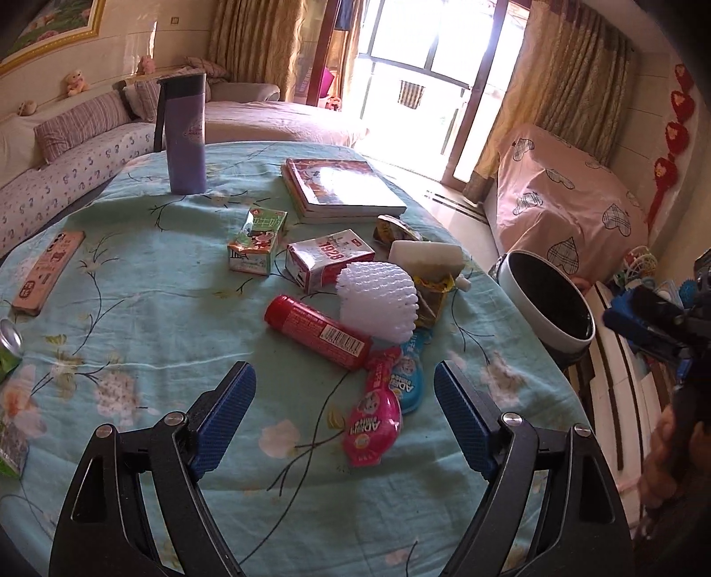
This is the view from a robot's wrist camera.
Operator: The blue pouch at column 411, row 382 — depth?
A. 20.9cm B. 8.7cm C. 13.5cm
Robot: A
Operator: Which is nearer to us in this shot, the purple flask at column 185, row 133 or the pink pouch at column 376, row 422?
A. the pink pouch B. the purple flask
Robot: A
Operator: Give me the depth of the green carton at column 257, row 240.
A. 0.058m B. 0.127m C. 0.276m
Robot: C
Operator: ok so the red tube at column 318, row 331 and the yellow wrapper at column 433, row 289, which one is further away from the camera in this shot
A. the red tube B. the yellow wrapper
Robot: B
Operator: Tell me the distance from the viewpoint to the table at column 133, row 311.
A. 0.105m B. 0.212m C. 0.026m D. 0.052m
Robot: B
